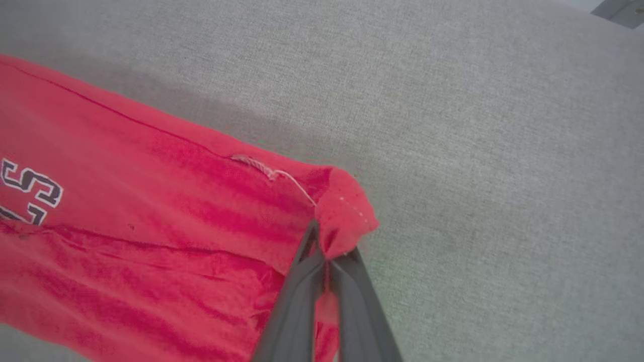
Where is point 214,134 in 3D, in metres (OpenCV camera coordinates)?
(-0.076, -0.032, 0.172)

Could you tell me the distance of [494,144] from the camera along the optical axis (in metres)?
0.179

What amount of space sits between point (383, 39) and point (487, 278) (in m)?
0.193

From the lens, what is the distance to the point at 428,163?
0.177 m

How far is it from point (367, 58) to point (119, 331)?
0.263 m

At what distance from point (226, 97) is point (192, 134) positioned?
0.132 ft

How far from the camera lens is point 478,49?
196 millimetres

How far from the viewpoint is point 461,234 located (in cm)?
16.8

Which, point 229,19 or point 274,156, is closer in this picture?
point 274,156

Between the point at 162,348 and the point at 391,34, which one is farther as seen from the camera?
the point at 391,34

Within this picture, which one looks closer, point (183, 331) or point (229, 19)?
point (183, 331)

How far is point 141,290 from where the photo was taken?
162 millimetres

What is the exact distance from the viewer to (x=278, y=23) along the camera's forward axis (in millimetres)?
203

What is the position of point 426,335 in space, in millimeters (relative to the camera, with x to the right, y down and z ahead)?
(69, 102, 161)

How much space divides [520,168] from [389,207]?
10.1 centimetres

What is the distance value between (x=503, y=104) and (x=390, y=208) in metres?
0.120

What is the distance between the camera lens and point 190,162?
0.567 feet

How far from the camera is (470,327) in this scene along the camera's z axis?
0.160 metres

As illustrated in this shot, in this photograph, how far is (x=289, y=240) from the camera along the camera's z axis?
16.0 cm

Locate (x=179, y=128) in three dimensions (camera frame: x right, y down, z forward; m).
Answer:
(-0.102, -0.037, 0.174)

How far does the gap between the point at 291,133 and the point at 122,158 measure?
0.406 feet
